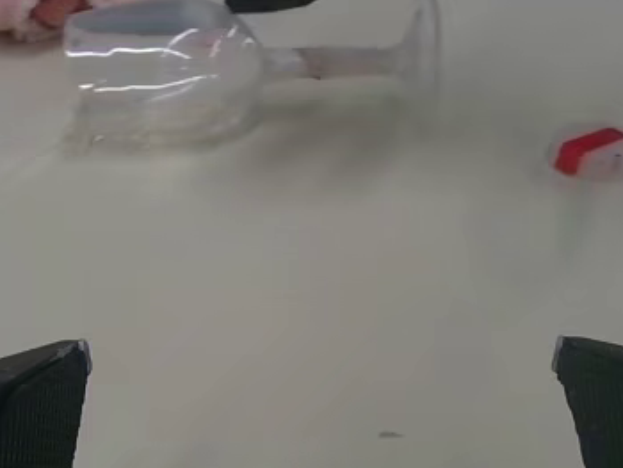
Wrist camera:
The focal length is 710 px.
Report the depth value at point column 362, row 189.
~33.1cm
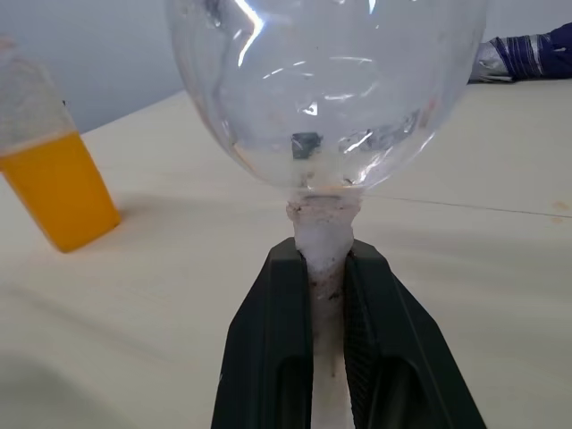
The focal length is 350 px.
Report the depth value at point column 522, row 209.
~20.9cm
